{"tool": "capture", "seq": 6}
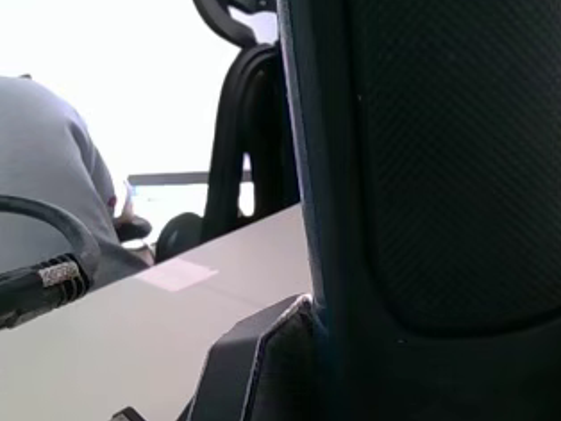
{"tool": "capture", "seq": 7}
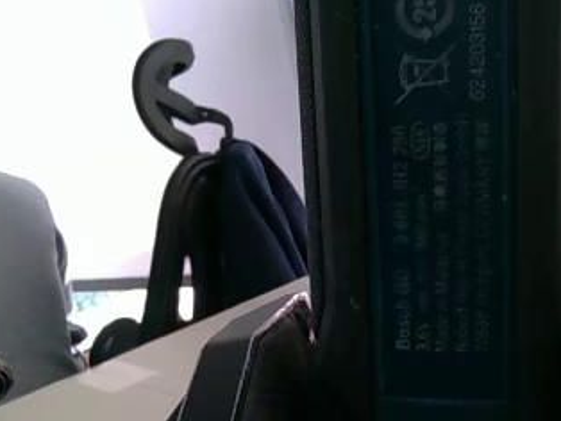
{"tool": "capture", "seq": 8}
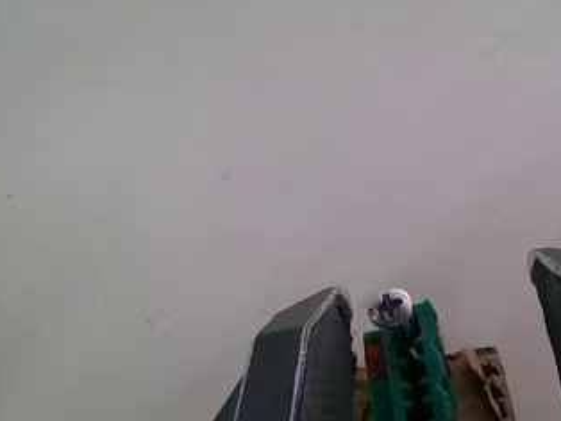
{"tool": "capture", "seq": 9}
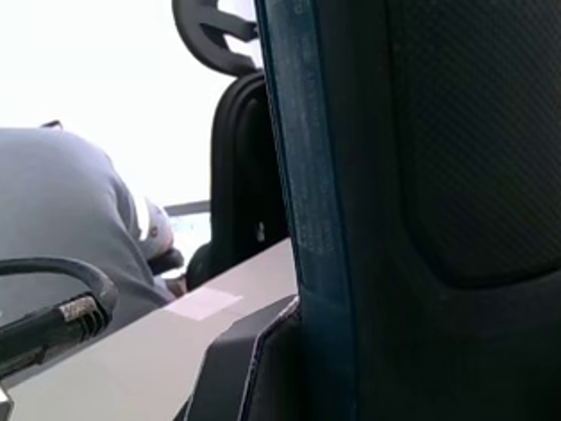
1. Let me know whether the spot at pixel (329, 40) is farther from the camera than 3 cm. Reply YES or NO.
YES
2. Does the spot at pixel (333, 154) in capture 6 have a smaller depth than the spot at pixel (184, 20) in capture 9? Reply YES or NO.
YES
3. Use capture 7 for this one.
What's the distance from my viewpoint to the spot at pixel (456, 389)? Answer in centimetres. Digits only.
7.1
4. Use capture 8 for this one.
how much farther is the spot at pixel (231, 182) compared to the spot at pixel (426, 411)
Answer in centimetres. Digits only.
4.8
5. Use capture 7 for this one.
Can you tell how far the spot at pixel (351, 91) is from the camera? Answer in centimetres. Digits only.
7.1
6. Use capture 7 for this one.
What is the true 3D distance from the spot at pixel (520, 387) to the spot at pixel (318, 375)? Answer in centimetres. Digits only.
2.4
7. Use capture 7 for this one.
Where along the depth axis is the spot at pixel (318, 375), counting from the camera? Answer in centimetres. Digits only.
8.2
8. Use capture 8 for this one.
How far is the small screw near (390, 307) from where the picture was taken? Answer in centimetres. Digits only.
10.3
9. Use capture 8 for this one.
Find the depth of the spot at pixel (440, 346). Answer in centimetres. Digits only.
9.9
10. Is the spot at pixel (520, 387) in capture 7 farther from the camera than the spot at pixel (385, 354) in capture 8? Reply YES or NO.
NO
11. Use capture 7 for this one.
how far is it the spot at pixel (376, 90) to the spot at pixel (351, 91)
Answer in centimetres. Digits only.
0.3
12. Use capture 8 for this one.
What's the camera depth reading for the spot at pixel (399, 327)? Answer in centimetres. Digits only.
10.1
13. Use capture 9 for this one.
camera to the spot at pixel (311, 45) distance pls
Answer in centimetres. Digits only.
6.8
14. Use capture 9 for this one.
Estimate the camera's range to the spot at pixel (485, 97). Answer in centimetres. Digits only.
6.6
